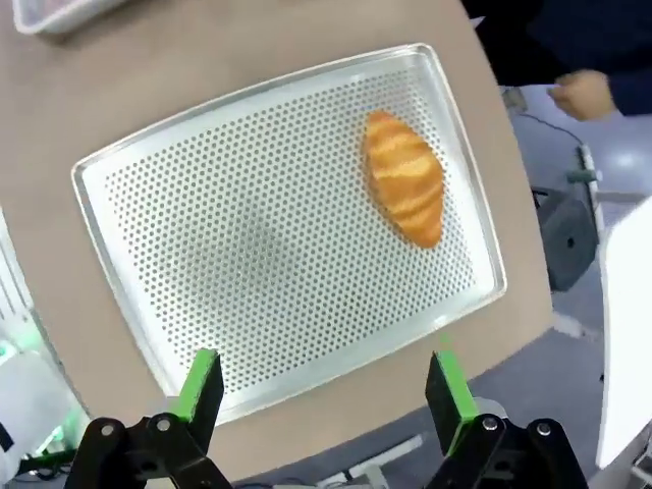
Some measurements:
[request] Straight-line distance, the golden croissant-shaped bread at column 405, row 191 to the perforated metal tray at column 254, row 245?
[reply] around 6.1 inches
[request] Is the perforated metal tray at column 254, row 245 nearer the camera than the point at column 597, row 354 is? Reply YES or NO.
[reply] YES
[request] what's the real distance the point at column 467, row 170 to the point at column 597, row 354
[reply] around 80.0 inches
[request] What's the spatial distance between the point at column 381, row 147 and the point at column 413, row 336?
[reply] around 8.1 inches
